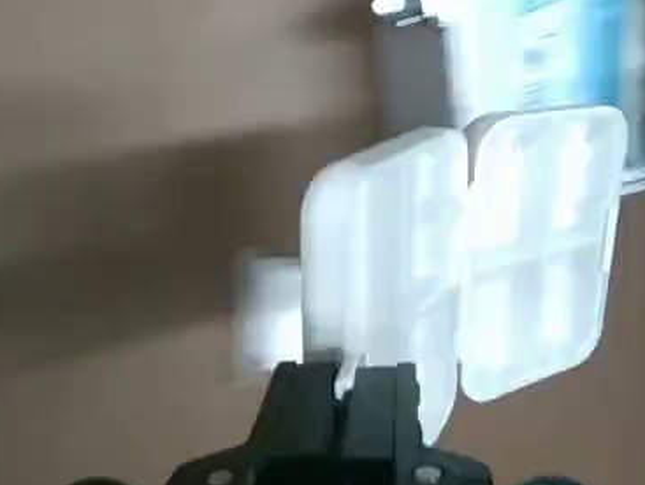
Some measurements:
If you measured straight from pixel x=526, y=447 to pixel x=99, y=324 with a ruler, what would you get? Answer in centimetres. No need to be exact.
Straight line: 35 cm.
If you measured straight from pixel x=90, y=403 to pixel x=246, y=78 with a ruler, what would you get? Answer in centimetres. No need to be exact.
Straight line: 23 cm.
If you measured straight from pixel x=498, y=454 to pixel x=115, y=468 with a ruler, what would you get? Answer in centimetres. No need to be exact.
Straight line: 29 cm.
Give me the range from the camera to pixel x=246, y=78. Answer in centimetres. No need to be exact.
Looks like 43 cm.
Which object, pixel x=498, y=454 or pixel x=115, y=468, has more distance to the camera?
Pixel x=498, y=454 is more distant.
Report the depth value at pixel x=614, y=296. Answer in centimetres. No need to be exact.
It's about 55 cm away.
